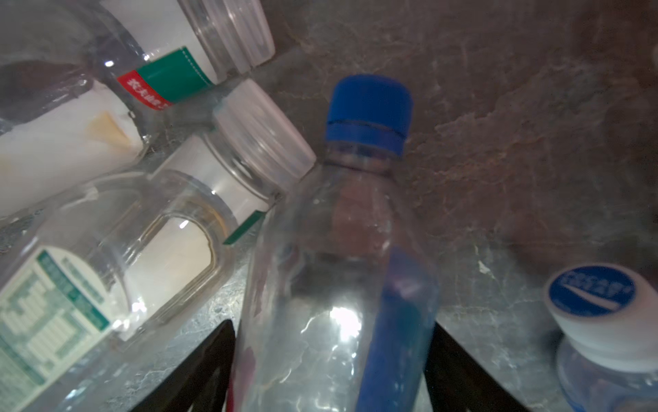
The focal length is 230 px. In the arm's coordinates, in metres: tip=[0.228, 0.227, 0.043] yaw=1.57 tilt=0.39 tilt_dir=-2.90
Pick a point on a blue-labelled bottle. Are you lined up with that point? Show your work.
Blue-labelled bottle: pixel (597, 354)
Going straight down, the gripper lands at: (328, 292)
Gap right in the picture ≈ 0.103 m
Gap up in the picture ≈ -0.003 m
Picture right, in the arm's axes = (cos(yaw), sin(yaw)) = (cos(1.57), sin(1.57)) = (0.001, 1.000)
Picture up, in the arm's axes = (-sin(yaw), cos(yaw)) = (-1.000, 0.001)
Move = gap right × picture right + gap up × picture up = 0.103 × (0.001, 1.000) + (-0.003) × (-1.000, 0.001) = (0.003, 0.103) m
Target = tip + move = (0.228, 0.227) + (0.003, 0.103) = (0.231, 0.330) m
Length of the move = √(0.003² + 0.103²) = 0.103 m
Lined up (within 0.02 m)? 0.103 ≥ 0.02, so no
